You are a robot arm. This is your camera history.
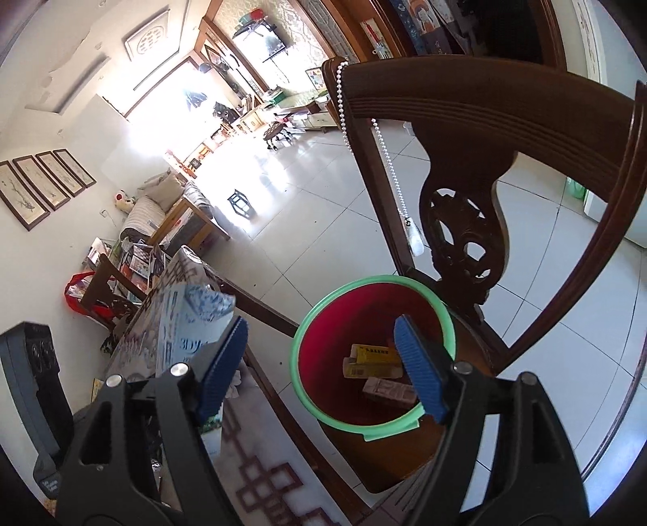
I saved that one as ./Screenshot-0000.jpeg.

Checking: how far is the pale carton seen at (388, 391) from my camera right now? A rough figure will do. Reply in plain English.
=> Close to 429 mm.
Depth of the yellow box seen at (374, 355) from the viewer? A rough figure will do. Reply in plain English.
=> The depth is 467 mm.
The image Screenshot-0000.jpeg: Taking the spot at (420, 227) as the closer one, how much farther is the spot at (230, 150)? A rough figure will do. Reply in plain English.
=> 3014 mm, approximately.
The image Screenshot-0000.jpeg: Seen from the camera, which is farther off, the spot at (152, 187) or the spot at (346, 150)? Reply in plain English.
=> That would be the spot at (152, 187).
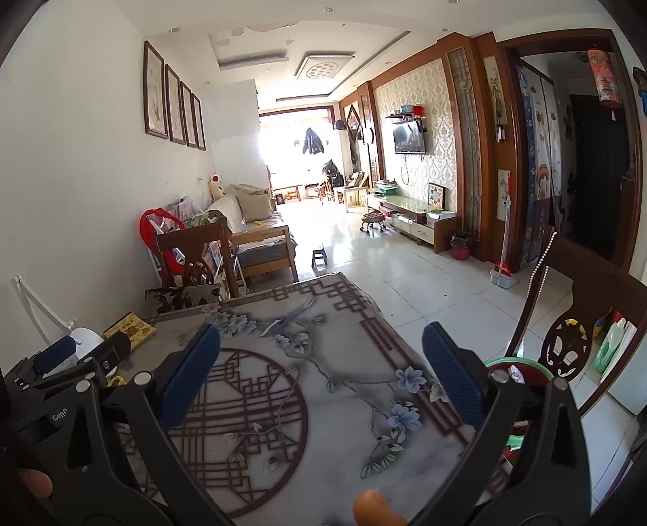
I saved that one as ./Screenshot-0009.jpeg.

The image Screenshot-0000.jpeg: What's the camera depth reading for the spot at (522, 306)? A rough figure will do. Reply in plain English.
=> 722 mm or so.
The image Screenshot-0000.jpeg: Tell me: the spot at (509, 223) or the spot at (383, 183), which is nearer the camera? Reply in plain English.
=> The spot at (383, 183) is in front.
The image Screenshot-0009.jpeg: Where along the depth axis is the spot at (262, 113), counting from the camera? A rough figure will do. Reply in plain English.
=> The depth is 4511 mm.
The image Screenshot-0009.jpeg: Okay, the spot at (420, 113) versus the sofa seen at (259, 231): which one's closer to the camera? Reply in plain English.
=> The sofa seen at (259, 231) is nearer the lens.
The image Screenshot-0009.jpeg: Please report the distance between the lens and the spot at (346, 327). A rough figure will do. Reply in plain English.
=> Estimated at 578 mm.
